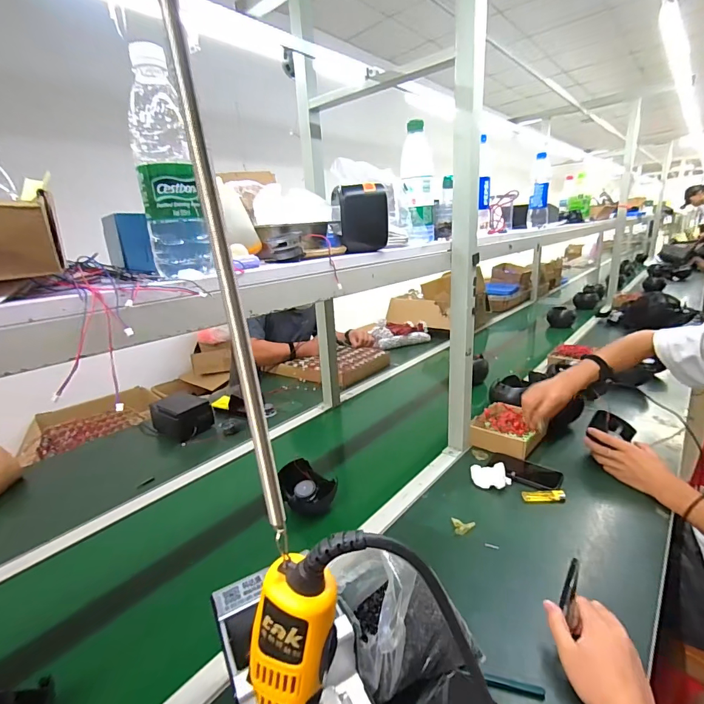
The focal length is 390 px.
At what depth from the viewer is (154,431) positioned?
45.08 inches

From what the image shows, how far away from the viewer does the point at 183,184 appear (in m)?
0.408

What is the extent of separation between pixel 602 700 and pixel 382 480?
847 millimetres

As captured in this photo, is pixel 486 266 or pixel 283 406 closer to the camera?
pixel 283 406

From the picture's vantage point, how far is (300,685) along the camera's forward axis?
0.208 m

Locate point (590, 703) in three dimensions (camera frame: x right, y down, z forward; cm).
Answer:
(26.4, 39.0, 43.4)

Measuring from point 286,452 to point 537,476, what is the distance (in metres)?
1.045

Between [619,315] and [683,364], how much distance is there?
1.154 metres

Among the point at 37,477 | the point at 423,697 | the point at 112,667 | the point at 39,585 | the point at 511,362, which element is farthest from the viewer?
the point at 511,362

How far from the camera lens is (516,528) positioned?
28.23 inches

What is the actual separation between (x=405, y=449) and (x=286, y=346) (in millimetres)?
601

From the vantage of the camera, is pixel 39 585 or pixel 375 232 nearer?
pixel 375 232

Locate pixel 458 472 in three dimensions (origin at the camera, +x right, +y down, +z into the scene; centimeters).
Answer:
(23.6, 26.7, 86.8)

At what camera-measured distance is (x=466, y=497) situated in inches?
31.14

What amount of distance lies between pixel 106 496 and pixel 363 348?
1001 millimetres

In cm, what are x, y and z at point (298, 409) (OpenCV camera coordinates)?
(-17.2, 18.6, 125.5)

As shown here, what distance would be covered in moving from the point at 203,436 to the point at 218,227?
110.4 cm

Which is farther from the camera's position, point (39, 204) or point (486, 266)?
point (486, 266)

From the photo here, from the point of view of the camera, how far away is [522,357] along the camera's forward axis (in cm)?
259.8

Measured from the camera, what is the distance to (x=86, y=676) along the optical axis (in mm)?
554

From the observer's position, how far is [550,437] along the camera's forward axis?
0.993 m

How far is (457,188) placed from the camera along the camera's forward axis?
791 mm

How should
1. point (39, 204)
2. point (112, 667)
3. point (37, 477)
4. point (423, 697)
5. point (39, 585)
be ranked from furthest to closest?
point (37, 477), point (39, 585), point (112, 667), point (423, 697), point (39, 204)
